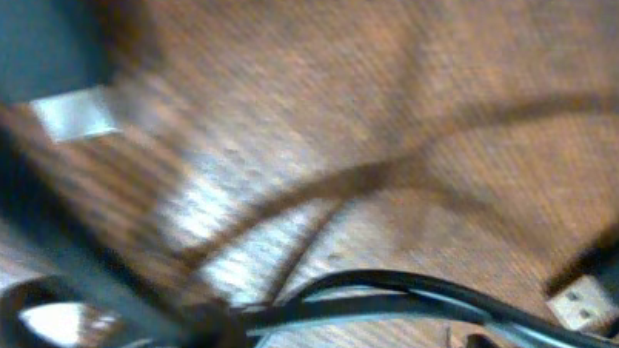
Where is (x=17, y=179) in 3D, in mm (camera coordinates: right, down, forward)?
(-38, 1, 69)

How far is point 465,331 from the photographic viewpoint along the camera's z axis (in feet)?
0.412

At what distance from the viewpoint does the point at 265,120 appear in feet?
0.249

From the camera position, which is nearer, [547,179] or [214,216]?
[214,216]

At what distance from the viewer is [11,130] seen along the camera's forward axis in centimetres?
6.6

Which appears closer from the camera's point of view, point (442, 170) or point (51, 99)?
point (51, 99)

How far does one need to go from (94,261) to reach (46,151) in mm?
18

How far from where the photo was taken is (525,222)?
110 mm

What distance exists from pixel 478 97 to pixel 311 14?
3.5 centimetres

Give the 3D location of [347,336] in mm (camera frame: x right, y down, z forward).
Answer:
(9, 36, 111)

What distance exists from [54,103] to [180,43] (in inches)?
0.68

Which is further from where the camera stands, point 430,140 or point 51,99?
point 430,140

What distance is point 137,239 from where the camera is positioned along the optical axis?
3.15 inches

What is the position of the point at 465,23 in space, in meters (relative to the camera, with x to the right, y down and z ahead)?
(0.025, -0.024, 0.078)

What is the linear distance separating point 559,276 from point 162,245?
0.335ft

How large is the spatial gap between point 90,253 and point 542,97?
0.082 meters

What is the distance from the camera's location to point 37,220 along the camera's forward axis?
7.2 cm

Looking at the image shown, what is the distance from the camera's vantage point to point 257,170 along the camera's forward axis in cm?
8.0

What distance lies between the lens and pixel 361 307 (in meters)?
0.097

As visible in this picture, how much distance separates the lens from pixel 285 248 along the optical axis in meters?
0.091
